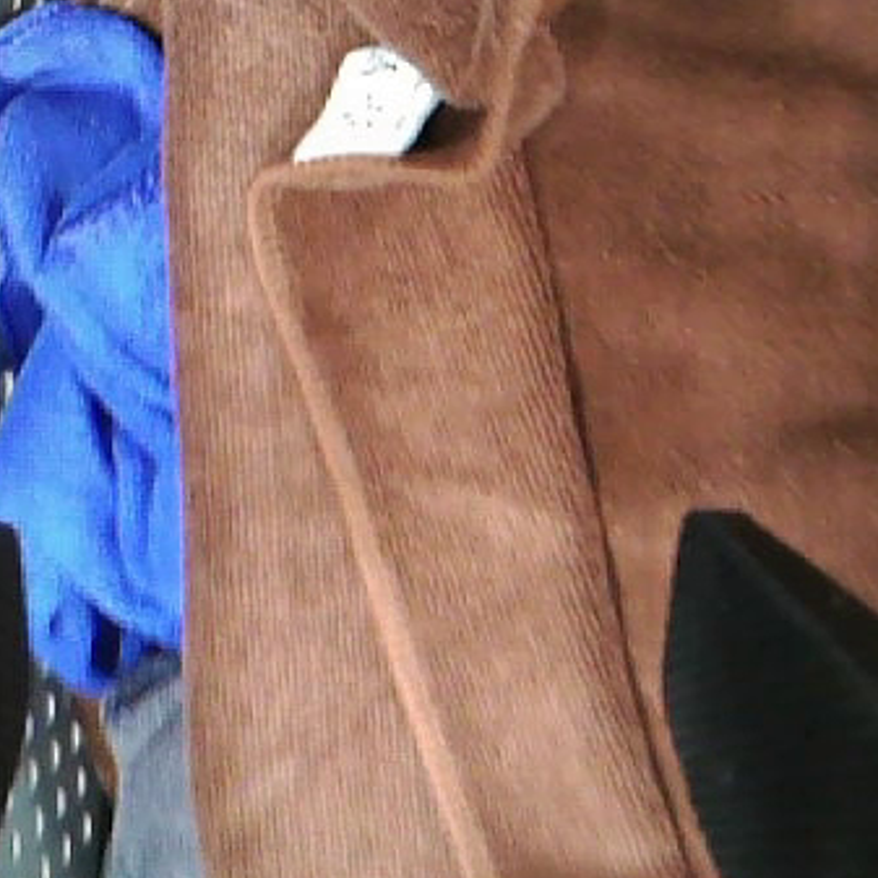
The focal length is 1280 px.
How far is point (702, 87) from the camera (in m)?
0.23
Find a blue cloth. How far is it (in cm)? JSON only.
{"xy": [74, 381], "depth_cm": 25.2}
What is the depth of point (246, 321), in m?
0.22
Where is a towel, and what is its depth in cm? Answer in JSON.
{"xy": [556, 225], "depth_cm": 22.5}
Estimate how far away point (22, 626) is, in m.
0.12
